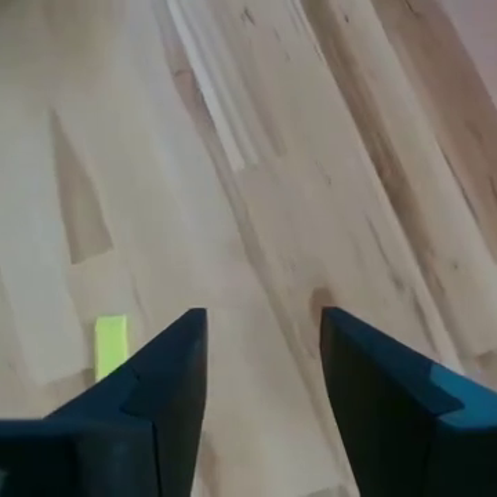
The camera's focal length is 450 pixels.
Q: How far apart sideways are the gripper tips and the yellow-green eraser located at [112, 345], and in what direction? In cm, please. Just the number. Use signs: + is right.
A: -8.6
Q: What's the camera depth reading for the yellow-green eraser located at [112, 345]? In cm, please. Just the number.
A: 29.3
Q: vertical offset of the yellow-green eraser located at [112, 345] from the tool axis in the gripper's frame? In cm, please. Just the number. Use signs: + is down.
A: +10.7
